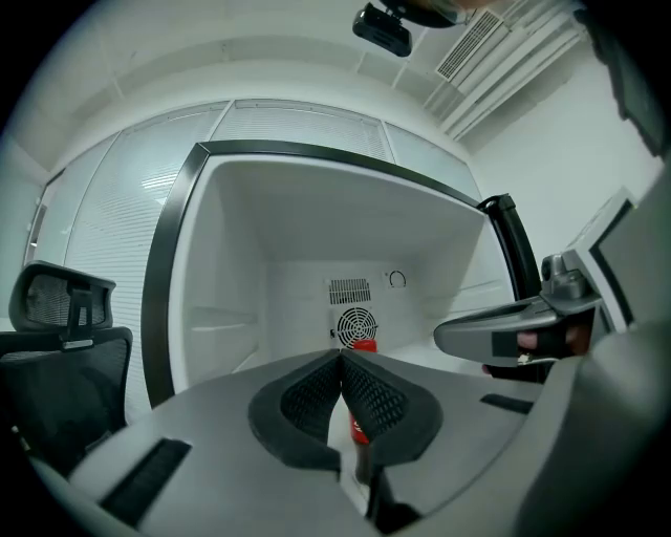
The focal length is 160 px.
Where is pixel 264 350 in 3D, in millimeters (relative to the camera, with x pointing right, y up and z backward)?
(-117, -133, -228)

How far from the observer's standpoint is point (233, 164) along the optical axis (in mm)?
93

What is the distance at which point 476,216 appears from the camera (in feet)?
0.640

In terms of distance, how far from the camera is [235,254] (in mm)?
136

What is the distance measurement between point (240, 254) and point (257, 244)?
6.1cm

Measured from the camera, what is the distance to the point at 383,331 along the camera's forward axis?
30.8cm

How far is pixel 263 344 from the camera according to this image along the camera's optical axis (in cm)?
23.1

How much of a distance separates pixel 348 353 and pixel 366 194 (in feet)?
0.458

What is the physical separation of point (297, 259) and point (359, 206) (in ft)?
0.540

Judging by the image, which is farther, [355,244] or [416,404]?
[355,244]

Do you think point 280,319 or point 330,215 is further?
point 280,319

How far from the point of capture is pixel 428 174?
36.94 inches

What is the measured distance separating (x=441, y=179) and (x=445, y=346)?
4.429ft

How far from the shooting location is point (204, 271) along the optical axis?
8.4 cm

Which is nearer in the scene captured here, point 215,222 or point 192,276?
point 192,276

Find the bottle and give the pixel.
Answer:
[364, 347]

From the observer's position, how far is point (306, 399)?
0.066 m

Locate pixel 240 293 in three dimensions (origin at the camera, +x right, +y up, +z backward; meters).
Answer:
(-0.100, -0.025, -0.150)
